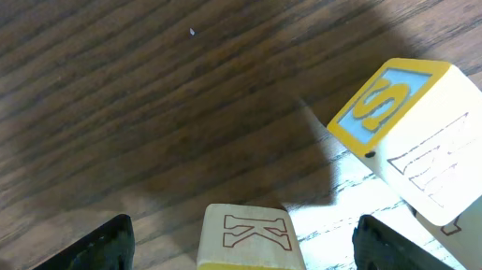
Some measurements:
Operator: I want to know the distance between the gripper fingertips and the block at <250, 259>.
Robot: 16 mm
